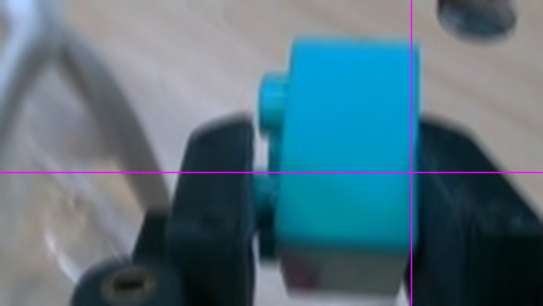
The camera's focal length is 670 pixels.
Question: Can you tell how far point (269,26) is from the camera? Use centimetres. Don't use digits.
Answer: forty-one centimetres

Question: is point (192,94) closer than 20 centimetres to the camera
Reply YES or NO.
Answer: NO

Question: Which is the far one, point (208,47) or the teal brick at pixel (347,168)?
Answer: point (208,47)

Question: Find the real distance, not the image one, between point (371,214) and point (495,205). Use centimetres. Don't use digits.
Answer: two centimetres

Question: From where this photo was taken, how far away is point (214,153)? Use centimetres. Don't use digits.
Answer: nine centimetres

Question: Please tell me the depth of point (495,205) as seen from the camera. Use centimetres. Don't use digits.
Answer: eight centimetres

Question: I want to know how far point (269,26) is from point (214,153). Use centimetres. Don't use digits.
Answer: thirty-two centimetres

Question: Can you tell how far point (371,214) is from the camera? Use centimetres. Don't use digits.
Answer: nine centimetres

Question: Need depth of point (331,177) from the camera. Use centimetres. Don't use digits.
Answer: ten centimetres

